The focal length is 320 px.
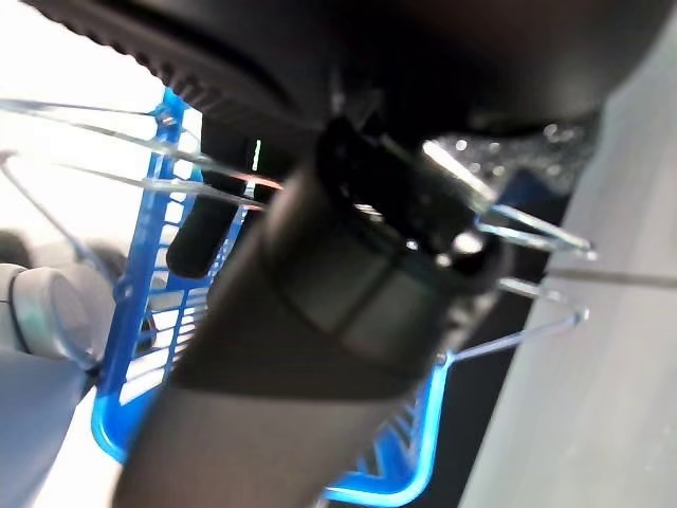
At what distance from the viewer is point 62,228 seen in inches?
16.73

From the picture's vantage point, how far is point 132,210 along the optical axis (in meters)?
0.46

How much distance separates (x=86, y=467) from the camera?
0.45m

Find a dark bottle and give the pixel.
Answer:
(201,228)

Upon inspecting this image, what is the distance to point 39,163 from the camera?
1.343ft

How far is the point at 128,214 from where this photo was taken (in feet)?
1.49

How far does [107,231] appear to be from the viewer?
1.464 feet

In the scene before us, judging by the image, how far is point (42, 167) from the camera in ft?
1.35

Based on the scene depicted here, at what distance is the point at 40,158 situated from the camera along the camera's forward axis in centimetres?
40.9
